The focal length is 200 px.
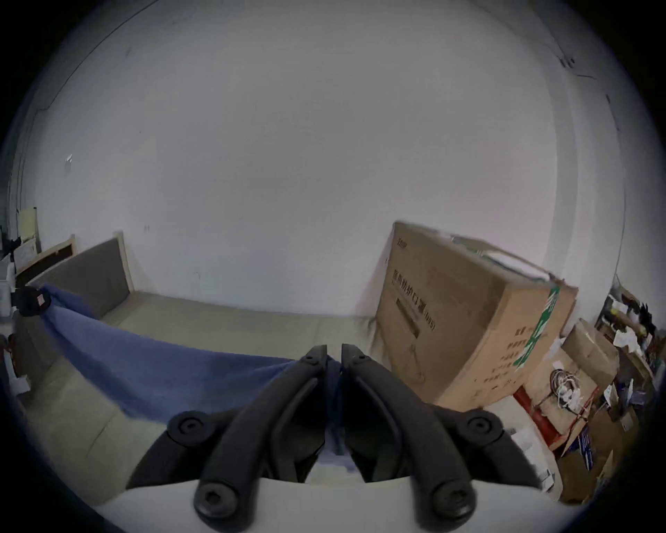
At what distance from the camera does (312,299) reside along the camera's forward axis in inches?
36.46

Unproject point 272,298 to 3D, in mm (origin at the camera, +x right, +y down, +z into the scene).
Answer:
(-290, 150, 908)

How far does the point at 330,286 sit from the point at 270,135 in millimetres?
708

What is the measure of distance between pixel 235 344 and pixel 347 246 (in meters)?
0.62

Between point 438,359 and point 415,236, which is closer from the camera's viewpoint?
point 438,359

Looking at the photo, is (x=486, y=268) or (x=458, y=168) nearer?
(x=486, y=268)

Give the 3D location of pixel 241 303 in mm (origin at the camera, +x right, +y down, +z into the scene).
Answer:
(-459, 185, 908)

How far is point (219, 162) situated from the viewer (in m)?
0.67

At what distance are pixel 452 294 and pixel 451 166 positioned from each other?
2.194 ft

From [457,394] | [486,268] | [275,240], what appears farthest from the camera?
[275,240]

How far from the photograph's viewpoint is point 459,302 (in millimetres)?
384

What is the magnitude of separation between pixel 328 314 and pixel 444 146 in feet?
3.22

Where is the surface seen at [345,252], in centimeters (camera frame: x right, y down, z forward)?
(5.5, -6.3, 85.8)

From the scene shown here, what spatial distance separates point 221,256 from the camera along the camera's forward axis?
0.82 metres

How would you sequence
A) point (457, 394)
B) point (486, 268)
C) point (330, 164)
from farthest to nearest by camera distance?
point (330, 164)
point (457, 394)
point (486, 268)

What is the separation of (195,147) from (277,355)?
0.94 m

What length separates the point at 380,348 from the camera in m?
0.76

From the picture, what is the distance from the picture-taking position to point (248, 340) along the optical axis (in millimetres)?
706

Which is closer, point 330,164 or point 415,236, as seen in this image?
point 415,236

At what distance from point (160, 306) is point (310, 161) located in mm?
1032

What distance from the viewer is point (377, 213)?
0.81 m

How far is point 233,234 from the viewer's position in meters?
0.79

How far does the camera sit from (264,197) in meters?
0.75
